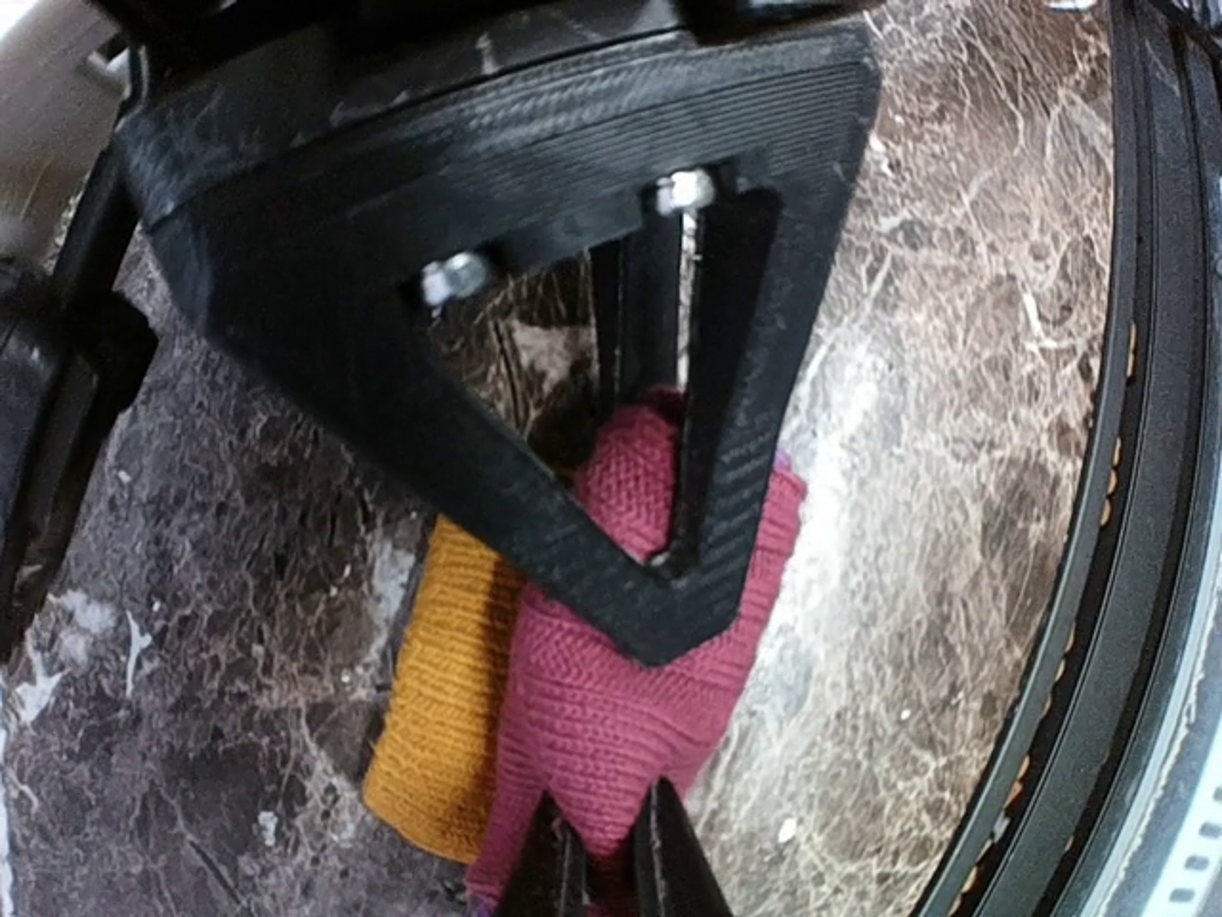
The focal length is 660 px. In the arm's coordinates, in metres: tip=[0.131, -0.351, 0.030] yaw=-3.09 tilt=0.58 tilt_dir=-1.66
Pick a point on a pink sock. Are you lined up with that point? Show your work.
Pink sock: pixel (596, 725)
Spot straight below the gripper: (609, 803)
Gap right in the image: about -0.002 m
Gap up in the image: about 0.016 m
Image right, in the arm's axes = (cos(yaw), sin(yaw)) = (cos(-3.09), sin(-3.09)) = (-0.999, -0.052)
Image up, in the arm's axes = (-sin(yaw), cos(yaw)) = (0.052, -0.999)
Move = gap right * image right + gap up * image up = -0.002 * (-0.999, -0.052) + 0.016 * (0.052, -0.999) = (0.003, -0.016) m
Target = tip + move = (0.131, -0.351) + (0.003, -0.016) = (0.134, -0.367) m
Length of the move = sqrt(0.003^2 + (-0.016)^2) = 0.016 m
Lined up (within 0.02 m)? 0.016 < 0.02, so yes
